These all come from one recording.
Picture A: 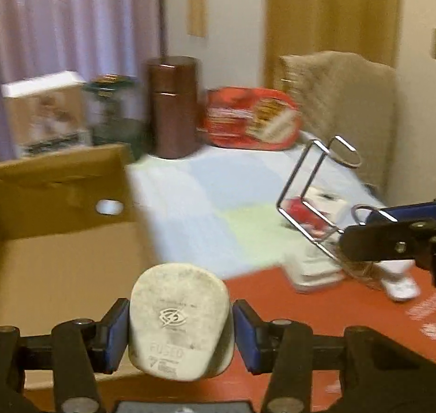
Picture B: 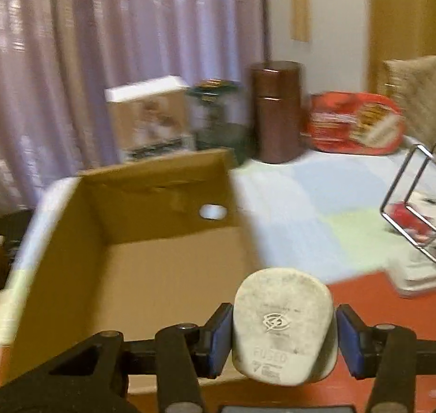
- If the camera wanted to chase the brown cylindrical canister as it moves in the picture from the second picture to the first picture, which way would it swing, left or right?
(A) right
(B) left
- (B) left
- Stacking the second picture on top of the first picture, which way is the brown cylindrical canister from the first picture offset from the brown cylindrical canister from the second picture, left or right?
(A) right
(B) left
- (B) left
